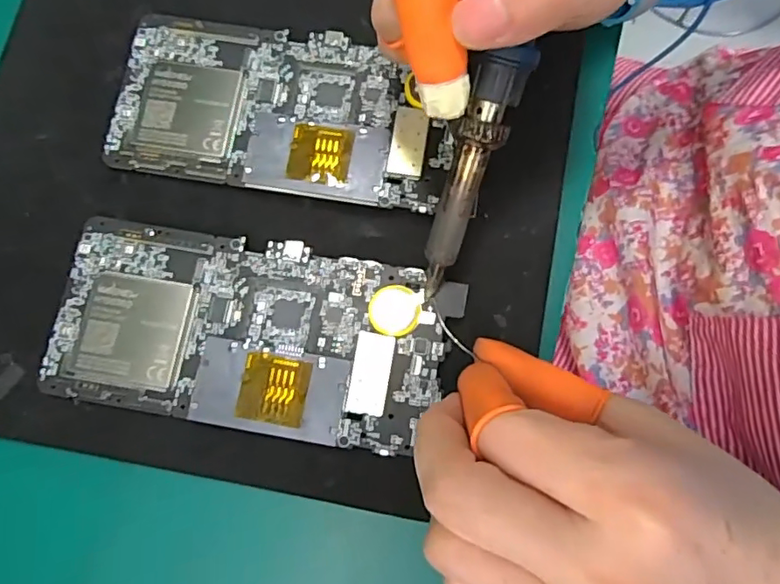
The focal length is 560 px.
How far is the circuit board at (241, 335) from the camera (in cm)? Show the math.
Edges: (58, 307), (439, 379)
Real size ≈ 15.1 cm
Size in pixels = √((439 - 58)² + (379 - 307)²) = 388 px
Depth = focal length × real size / size in pixels = 560 × 15.1 / 388 = 21.8 cm
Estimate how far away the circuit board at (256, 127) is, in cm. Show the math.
Edges: (120, 88), (452, 138)
Real size ≈ 14.2 cm
Size in pixels = √((452 - 120)² + (138 - 88)²) = 336 px
Depth = focal length × real size / size in pixels = 560 × 14.2 / 336 = 23.7 cm
